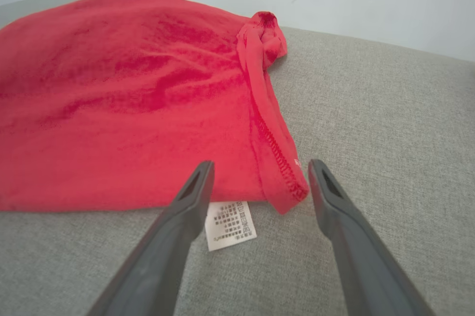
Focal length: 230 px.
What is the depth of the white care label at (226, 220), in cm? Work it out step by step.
Real size ≈ 2.6 cm
Edges: (221, 202), (233, 245)
Apparent size = √((233 − 221)² + (245 − 202)²) = 45 px
Distance from the camera = focal length × real size ÷ apparent size = 230 × 2.6 ÷ 45 = 13.3 cm
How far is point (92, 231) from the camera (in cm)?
13.1
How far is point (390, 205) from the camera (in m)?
0.140
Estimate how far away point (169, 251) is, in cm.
6.8
